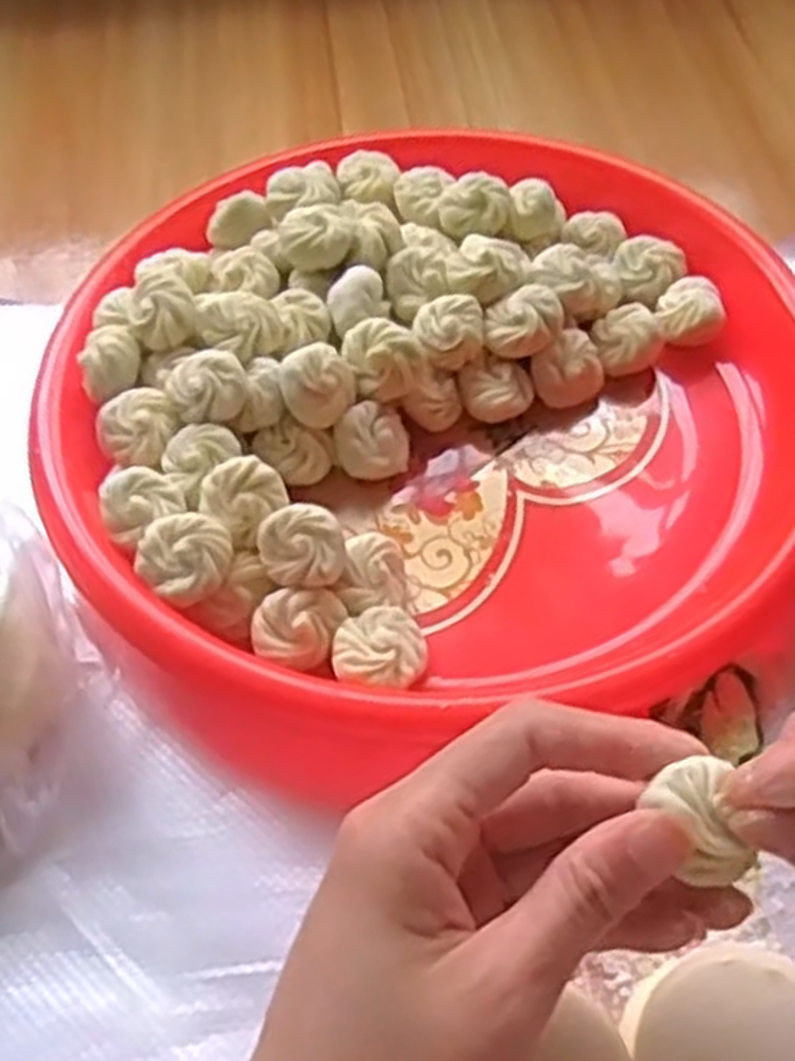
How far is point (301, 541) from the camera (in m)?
0.358
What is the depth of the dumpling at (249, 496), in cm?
37.8
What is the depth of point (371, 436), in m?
0.406
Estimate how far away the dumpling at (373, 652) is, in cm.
36.5
